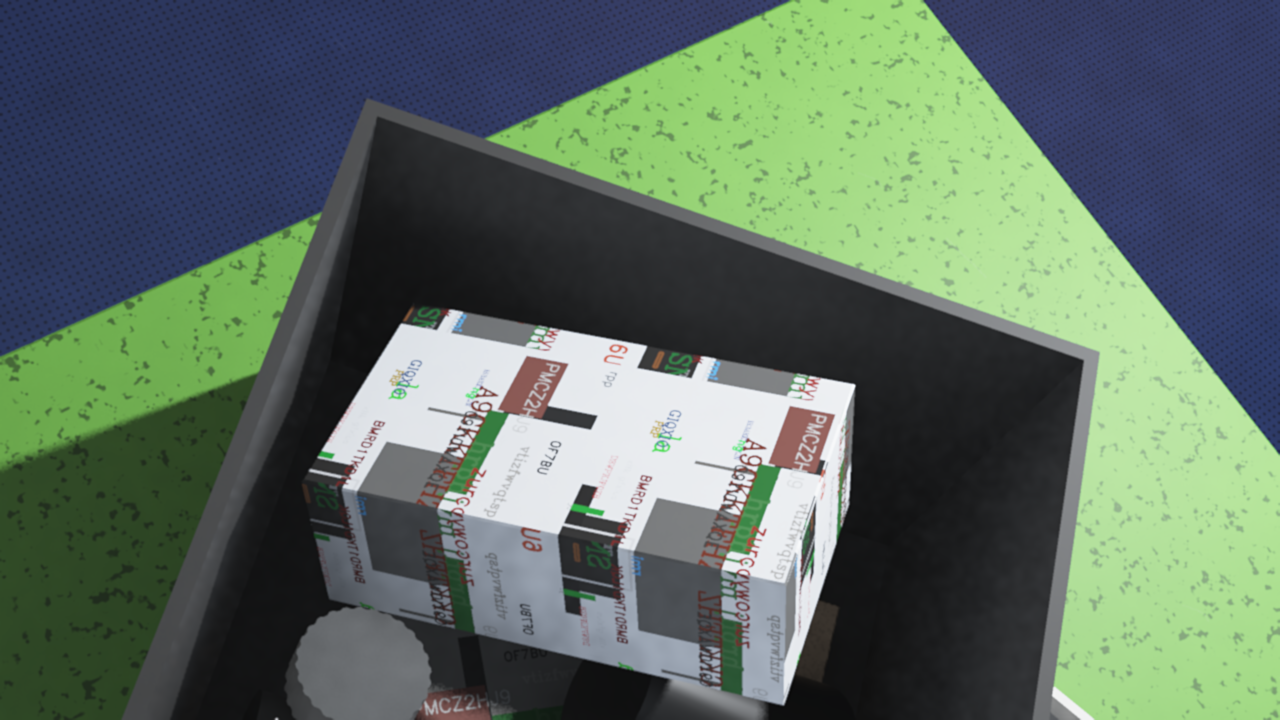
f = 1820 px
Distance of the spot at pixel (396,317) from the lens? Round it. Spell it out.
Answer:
Eighty-two centimetres
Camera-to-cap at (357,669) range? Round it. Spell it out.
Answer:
Sixty-seven centimetres
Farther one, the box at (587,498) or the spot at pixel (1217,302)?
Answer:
The spot at pixel (1217,302)
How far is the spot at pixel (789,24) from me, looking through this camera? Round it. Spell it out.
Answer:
One hundred three centimetres
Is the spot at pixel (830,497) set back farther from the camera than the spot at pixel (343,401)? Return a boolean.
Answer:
False
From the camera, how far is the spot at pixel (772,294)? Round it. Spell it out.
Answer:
Seventy-two centimetres
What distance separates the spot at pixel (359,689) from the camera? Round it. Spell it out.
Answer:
Sixty-six centimetres
